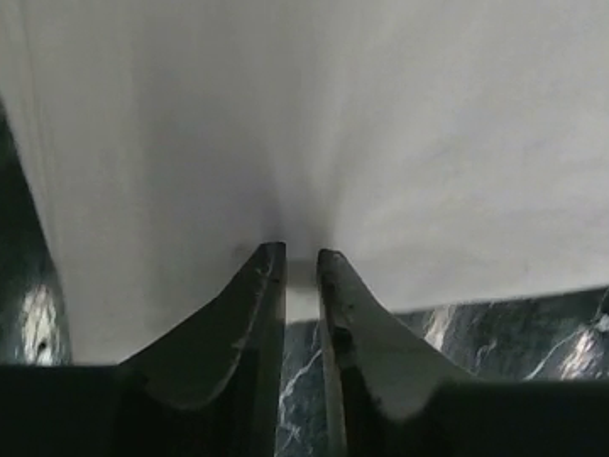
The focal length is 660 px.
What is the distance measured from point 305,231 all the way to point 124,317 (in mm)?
48

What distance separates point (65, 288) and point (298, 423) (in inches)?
3.20

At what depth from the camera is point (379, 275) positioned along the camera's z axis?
0.164 m

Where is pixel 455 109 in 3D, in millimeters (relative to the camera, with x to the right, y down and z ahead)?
(31, -25, 136)

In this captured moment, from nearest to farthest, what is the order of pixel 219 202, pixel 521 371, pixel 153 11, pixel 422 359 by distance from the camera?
pixel 422 359 → pixel 153 11 → pixel 219 202 → pixel 521 371

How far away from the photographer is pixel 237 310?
0.345ft

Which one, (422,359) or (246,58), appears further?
(246,58)

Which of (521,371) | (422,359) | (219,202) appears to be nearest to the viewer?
(422,359)

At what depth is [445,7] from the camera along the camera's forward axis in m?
0.122

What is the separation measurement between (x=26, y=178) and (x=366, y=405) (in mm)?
95

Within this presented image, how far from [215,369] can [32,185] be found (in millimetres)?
73

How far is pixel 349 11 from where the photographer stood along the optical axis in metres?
0.119

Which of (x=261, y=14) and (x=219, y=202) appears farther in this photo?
(x=219, y=202)

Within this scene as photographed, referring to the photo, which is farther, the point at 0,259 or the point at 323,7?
the point at 0,259

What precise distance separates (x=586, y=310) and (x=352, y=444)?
0.137 meters

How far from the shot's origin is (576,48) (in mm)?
132

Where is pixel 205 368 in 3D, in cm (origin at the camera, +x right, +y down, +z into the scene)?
(-1.2, 1.7, 8.3)

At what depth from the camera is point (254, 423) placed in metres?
0.091

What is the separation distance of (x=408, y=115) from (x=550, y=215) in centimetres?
4.8

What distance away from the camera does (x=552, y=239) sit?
6.40 inches

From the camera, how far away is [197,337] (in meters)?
0.093

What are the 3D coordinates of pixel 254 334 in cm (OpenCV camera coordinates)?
(-0.7, 1.5, 9.6)

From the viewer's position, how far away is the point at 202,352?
0.290ft
